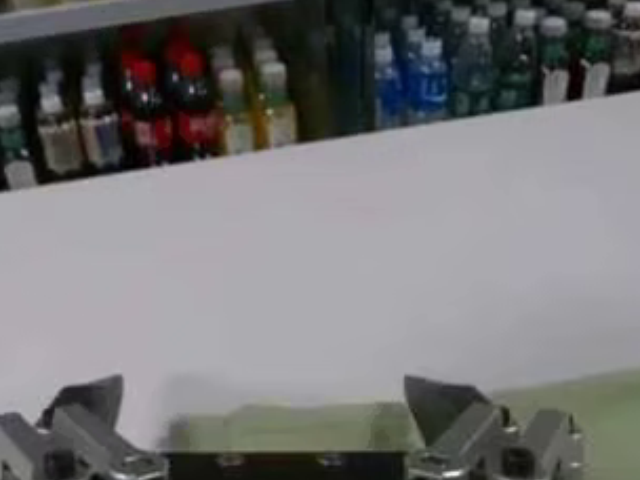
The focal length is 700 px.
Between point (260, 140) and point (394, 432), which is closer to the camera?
point (394, 432)

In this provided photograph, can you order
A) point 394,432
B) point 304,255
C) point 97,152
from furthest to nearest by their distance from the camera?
point 97,152 > point 304,255 > point 394,432

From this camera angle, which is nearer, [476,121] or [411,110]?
[476,121]

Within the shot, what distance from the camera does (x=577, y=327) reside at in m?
0.271

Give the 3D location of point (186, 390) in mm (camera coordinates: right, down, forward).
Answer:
(-48, 54, 245)

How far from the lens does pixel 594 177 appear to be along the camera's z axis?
35.7 cm

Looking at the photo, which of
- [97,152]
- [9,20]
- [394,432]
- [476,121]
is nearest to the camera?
[394,432]

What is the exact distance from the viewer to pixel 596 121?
0.404 metres

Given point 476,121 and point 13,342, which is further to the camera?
point 476,121

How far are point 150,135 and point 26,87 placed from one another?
25.9cm

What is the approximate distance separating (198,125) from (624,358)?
92.5 centimetres

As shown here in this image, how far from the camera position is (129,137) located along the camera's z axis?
1.098 m

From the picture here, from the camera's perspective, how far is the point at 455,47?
1193 mm

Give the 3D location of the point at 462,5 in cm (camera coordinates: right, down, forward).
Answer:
(25.0, -42.2, 128.1)

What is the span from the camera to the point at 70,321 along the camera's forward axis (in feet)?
0.907

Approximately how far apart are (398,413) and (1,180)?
101.2 cm

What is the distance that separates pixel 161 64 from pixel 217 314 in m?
0.913

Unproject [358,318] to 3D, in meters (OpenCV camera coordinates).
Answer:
(0.014, 0.031, 0.276)

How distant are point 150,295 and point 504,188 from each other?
178 millimetres

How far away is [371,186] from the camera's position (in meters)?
0.357

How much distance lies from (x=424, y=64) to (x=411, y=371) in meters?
0.986

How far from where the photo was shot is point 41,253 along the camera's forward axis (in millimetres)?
314

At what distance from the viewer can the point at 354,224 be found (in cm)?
33.1
